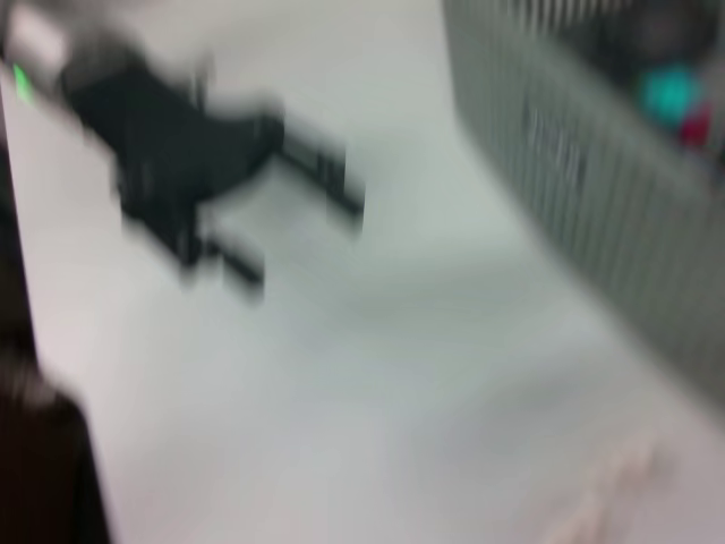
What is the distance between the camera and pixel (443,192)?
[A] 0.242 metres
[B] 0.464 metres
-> B
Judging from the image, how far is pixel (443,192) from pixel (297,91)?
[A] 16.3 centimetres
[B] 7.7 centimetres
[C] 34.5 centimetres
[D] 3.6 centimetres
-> A
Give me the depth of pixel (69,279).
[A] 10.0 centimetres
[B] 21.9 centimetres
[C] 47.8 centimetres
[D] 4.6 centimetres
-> C
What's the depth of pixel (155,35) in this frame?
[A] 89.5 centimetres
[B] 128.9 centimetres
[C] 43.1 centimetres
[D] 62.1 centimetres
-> D
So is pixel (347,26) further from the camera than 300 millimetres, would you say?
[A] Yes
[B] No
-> A
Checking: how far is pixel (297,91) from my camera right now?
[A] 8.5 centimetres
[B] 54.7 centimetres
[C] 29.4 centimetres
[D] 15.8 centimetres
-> B
